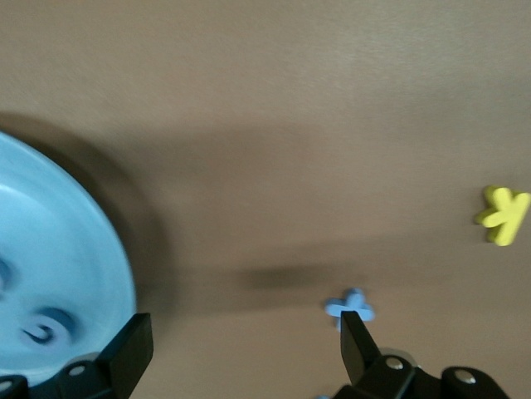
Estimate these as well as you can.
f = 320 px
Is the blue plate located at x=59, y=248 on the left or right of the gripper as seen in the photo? Looks like left.
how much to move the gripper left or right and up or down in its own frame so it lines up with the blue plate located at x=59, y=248 Move 117 mm to the left and 26 mm up.
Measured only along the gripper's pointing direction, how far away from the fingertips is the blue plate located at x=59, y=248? Close to 37 mm.
